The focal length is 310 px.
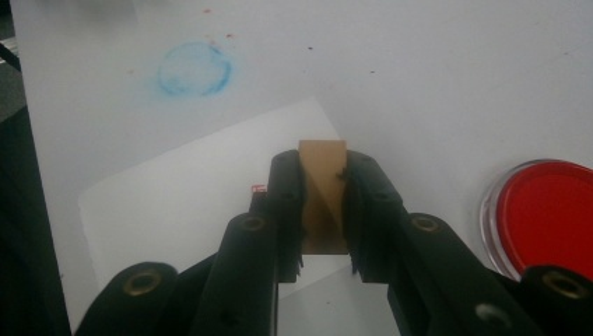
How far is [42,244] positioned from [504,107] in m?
0.286

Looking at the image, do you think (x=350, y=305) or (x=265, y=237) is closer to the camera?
(x=265, y=237)

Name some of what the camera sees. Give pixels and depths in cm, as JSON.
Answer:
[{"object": "small brown wooden stamp block", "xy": [322, 189], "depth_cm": 9.8}]

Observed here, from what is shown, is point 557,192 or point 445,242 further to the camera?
point 557,192

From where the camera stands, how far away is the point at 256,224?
72 mm

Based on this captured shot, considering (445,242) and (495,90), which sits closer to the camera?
(445,242)

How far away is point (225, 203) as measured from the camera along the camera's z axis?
16.9 cm

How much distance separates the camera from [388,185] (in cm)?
8.3

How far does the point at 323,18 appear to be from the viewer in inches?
8.60

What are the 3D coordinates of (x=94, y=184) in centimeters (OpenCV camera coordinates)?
(-11.5, 0.9, 17.3)

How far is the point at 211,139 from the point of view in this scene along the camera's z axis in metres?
0.183

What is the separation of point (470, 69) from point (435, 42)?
0.030m

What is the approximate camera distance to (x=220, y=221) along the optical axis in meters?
0.165

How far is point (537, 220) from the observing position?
6.12 inches

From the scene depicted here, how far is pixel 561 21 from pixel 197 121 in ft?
0.874

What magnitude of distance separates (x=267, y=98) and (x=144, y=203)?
0.314 ft

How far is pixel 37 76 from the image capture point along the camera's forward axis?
0.201 meters

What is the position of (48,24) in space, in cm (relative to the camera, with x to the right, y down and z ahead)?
(-17.7, -10.2, 21.6)
